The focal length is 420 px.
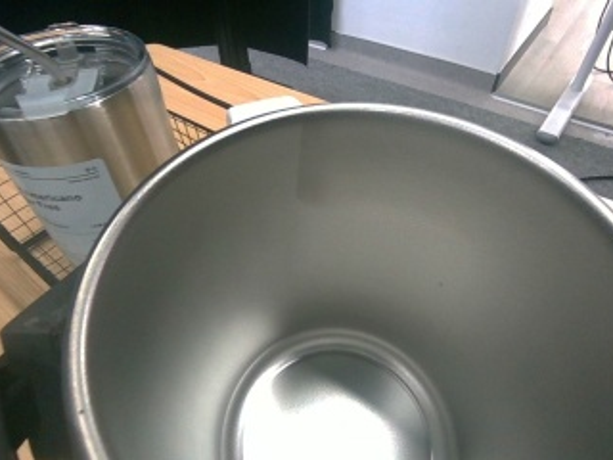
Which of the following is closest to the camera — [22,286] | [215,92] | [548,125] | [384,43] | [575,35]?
[22,286]

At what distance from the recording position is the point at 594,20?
2137 millimetres

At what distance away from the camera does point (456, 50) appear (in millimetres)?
1693

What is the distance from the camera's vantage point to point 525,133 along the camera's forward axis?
1.53m

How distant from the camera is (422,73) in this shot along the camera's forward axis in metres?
1.84

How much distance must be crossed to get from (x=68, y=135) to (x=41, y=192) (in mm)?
39

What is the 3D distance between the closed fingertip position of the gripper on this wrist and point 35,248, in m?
0.33

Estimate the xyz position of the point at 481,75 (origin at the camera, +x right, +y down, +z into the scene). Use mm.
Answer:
(717, -631, 1691)

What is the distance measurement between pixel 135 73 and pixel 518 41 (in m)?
1.92

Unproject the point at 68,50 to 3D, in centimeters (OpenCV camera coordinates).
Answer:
(-11.4, -8.6, 19.8)

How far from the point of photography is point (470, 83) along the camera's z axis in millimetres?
1743

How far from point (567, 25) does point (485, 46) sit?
0.85 m

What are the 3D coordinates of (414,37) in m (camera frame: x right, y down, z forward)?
(0.459, -0.818, 1.757)

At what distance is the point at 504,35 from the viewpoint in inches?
61.52

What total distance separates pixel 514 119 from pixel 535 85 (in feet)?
0.92

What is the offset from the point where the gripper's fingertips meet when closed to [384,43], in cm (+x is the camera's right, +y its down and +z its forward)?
(33.7, -84.2, 174.1)

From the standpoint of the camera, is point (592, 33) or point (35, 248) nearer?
point (35, 248)

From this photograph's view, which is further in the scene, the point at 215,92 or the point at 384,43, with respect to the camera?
the point at 384,43

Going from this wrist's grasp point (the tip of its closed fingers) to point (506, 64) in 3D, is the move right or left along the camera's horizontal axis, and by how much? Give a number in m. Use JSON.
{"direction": "right", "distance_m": 0.797}

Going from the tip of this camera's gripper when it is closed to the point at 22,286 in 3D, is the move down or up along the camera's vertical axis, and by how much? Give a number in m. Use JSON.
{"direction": "down", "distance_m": 0.037}

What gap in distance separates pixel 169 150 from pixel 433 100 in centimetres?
165.3

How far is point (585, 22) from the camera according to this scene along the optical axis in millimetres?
2129

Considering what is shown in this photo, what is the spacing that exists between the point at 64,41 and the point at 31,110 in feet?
0.16

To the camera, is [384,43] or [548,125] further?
[384,43]

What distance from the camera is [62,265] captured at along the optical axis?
330 mm

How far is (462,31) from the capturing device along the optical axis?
163.4 cm

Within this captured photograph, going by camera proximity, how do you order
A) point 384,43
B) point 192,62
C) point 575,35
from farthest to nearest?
1. point 575,35
2. point 384,43
3. point 192,62
